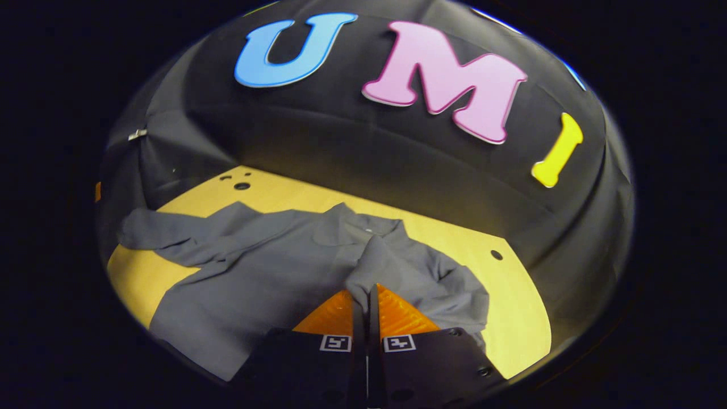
How far back from the lens is the surface at column 334, row 199?
Options: 51.5 centimeters | 448.7 centimeters | 106.0 centimeters | 218.1 centimeters
Answer:
51.5 centimeters
How far back from the lens is the surface at column 505, row 173?
Options: 18.0 centimeters | 3.8 centimeters | 39.5 centimeters | 8.2 centimeters
Answer:
39.5 centimeters
How far back from the lens is the surface at column 428, row 168?
Options: 20.2 centimeters | 43.9 centimeters
Answer:
43.9 centimeters
